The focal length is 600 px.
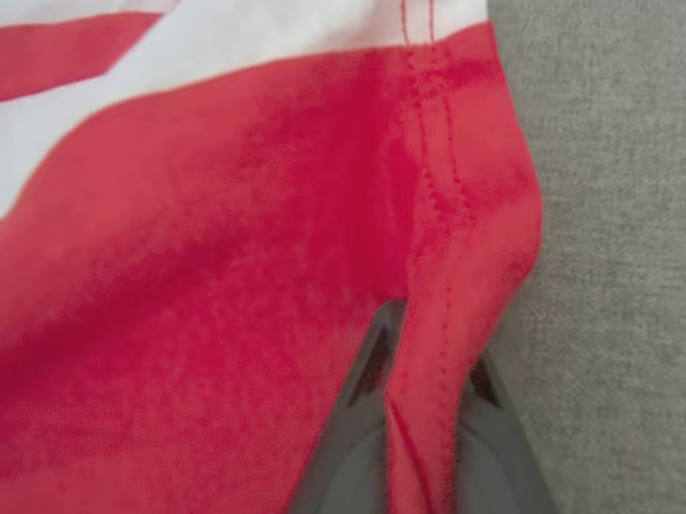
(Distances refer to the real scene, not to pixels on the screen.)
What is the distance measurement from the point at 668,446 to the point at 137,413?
84 millimetres

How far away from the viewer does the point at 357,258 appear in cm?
10.6

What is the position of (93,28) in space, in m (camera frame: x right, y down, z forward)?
(-0.056, -0.052, 0.150)

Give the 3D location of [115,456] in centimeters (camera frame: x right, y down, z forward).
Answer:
(-3.6, 3.2, 9.9)

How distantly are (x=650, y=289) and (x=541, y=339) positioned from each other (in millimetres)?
20

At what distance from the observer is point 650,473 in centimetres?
8.0

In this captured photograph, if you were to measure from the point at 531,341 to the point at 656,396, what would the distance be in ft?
0.070

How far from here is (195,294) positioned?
10.7cm

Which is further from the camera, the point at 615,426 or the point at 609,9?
the point at 609,9

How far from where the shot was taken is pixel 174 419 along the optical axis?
0.100 m

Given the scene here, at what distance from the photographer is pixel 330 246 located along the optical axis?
10.7 cm

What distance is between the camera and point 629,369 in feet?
0.287

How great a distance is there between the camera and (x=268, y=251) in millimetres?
107

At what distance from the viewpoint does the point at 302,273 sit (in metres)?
0.106

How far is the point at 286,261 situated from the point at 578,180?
56 millimetres

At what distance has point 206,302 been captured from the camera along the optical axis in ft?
0.351

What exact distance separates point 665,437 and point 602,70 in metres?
0.077

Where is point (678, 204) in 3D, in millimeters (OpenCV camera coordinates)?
(60, -10, 99)

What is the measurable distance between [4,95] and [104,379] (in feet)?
0.256
